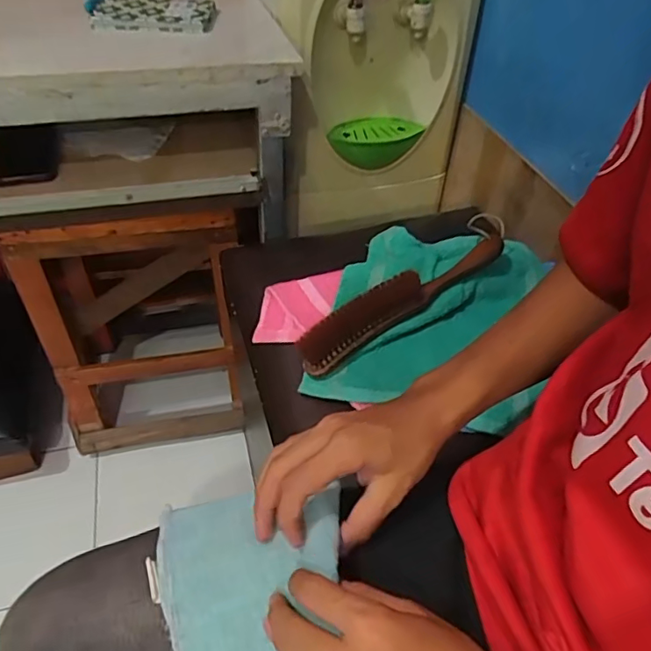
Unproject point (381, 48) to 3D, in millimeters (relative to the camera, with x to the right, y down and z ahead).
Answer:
(92, -460, 903)

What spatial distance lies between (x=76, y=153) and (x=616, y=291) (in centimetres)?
74.5

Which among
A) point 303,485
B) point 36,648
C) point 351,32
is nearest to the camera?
point 303,485

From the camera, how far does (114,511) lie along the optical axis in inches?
40.98

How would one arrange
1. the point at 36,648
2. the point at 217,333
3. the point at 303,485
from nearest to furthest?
1. the point at 303,485
2. the point at 36,648
3. the point at 217,333

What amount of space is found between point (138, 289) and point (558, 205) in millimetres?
697

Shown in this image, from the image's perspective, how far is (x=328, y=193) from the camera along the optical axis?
0.985 metres

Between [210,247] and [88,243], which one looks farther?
[210,247]

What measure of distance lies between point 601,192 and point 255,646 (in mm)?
367

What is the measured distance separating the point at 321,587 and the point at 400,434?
4.30 inches

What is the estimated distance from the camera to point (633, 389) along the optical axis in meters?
0.252

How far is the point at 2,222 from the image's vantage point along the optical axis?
701 mm

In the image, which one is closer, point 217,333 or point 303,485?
point 303,485

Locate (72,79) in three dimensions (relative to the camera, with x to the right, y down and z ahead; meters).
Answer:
(-0.278, -0.270, 0.597)

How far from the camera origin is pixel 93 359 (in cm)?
133.9

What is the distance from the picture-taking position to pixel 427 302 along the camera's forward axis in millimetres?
591

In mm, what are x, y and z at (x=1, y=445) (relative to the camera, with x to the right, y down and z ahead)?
(-572, 211, 960)

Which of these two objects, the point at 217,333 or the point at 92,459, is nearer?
the point at 92,459

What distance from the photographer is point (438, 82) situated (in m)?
0.894

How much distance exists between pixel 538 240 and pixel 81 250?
69.4 cm

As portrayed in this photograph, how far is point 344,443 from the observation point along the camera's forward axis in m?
0.353

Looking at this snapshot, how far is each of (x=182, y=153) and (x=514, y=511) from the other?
682 mm

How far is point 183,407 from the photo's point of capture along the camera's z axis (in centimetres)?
123.2
